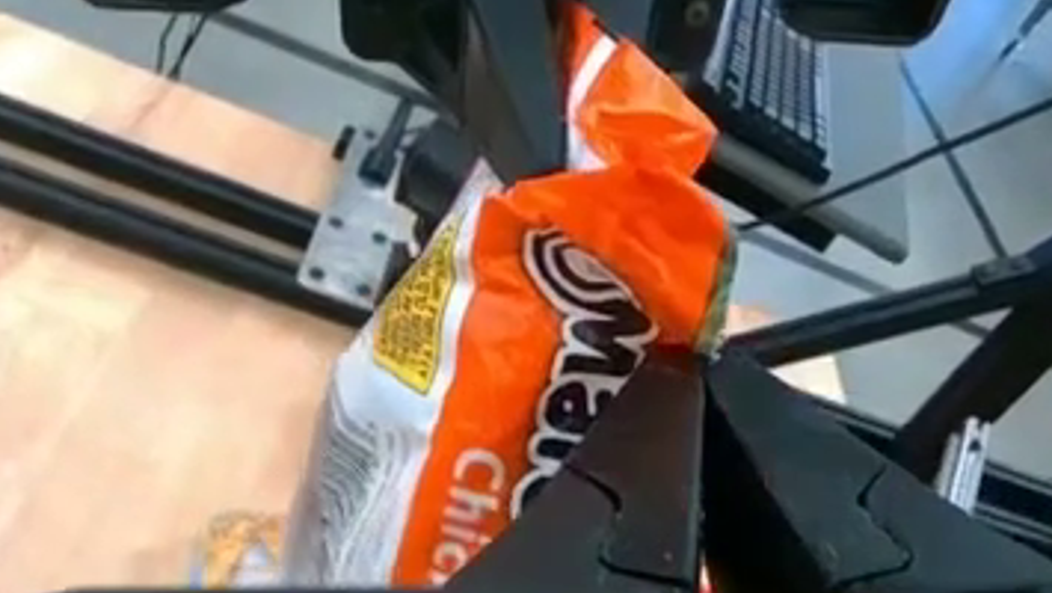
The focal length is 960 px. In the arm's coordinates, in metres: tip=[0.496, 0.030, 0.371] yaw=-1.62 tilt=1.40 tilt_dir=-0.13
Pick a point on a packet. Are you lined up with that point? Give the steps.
Packet: at (526, 348)
Spot straight below the gripper: (683, 376)
Offset right in the picture ≈ -0.017 m
Offset up in the picture ≈ 0.002 m
Picture right, in the arm's axes = (cos(yaw), sin(yaw)) = (cos(-1.62), sin(-1.62)) = (-0.049, -0.999)
Picture up, in the arm's axes = (-sin(yaw), cos(yaw)) = (0.999, -0.049)
Move = offset right × picture right + offset up × picture up = -0.017 × (-0.049, -0.999) + 0.002 × (0.999, -0.049) = (0.003, 0.017) m
Target = tip + move = (0.496, 0.030) + (0.003, 0.017) = (0.499, 0.047) m
Length of the move = √(0.003² + 0.017²) = 0.017 m
Lined up (within 0.02 m)? 0.017 < 0.02, so yes
